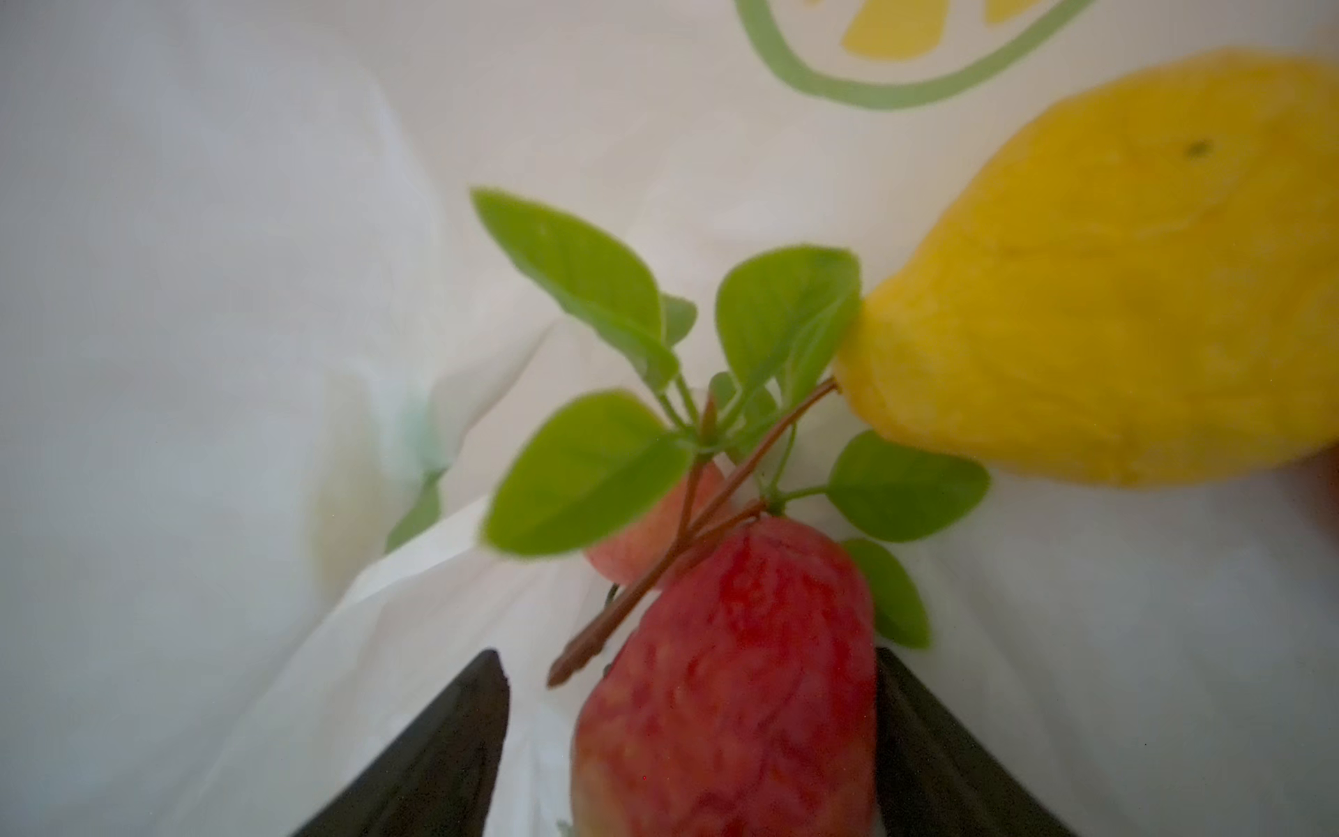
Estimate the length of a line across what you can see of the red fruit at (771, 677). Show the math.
True size ≈ 4.5 cm
Edges: (604, 677), (874, 677)
Size in pixels = 874 - 604 = 270 px
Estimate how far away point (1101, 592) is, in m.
0.081
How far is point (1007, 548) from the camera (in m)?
0.091
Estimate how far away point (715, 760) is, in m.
0.066
